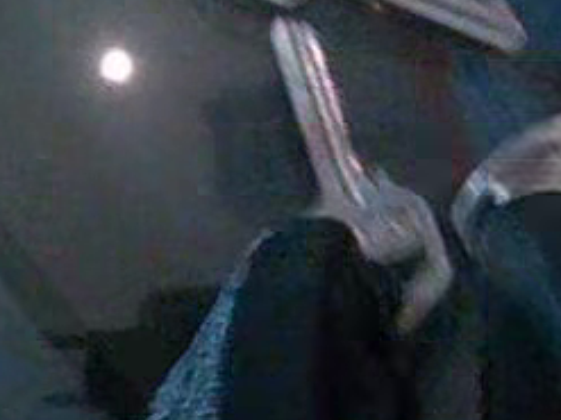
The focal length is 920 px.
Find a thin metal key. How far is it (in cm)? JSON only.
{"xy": [391, 221], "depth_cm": 11.7}
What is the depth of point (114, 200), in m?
0.122
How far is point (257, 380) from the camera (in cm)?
6.9
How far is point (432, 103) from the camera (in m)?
0.128
